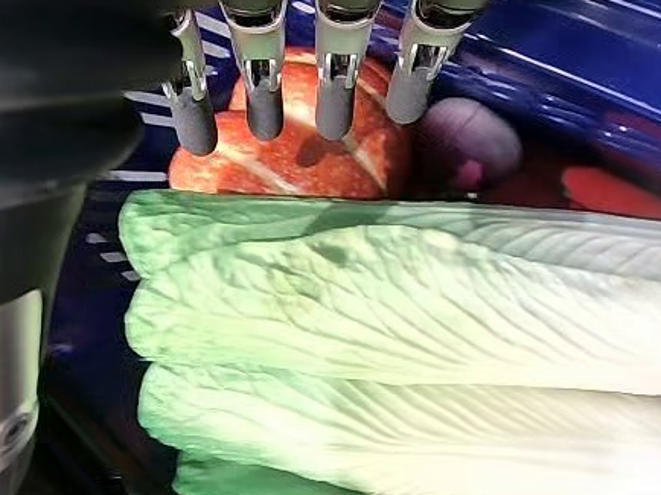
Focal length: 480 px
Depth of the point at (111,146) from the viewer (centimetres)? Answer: It's 6.2 cm away.
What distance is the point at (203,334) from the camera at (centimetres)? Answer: Close to 16.7 cm.
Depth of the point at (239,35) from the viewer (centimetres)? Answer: It's 13.4 cm away.
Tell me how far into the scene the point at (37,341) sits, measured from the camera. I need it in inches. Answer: About 3.5 in from the camera.
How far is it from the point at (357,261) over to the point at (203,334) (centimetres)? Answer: ~6.1 cm
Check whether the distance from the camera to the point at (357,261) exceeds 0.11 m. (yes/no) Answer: Yes
